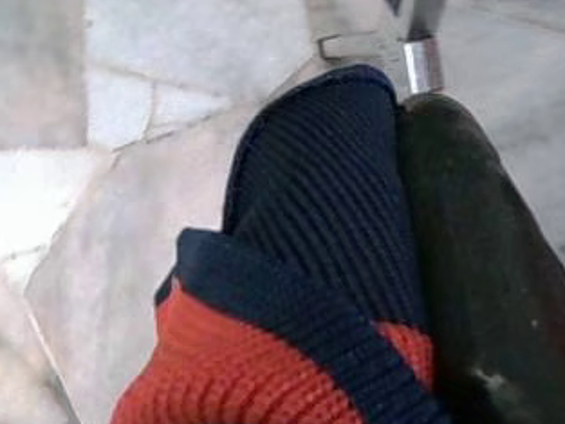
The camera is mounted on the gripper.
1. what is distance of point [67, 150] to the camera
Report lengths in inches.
33.7
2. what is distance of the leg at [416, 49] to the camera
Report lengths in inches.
18.3
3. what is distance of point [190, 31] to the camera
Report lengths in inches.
35.3
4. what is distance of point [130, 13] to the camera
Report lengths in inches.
36.1
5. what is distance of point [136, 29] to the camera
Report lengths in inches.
35.7
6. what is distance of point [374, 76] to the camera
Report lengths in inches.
3.3
